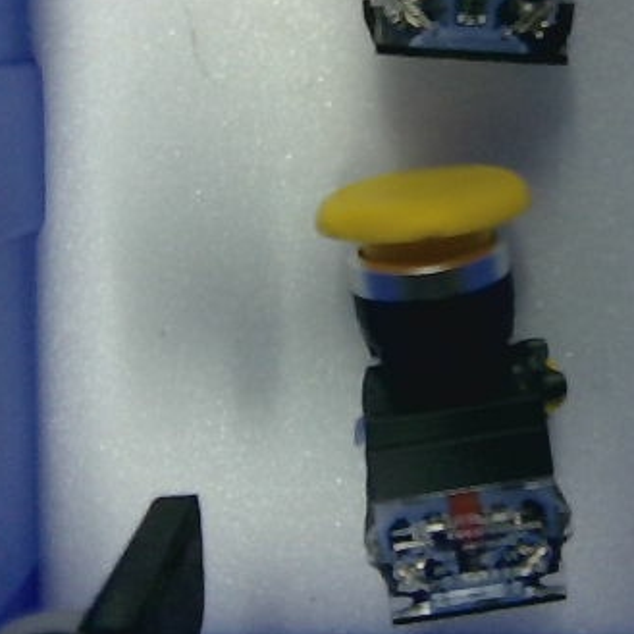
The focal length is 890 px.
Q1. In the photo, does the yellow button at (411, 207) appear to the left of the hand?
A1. Yep

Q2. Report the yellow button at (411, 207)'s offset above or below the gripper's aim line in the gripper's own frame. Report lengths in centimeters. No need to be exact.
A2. Looks like 6 cm up.

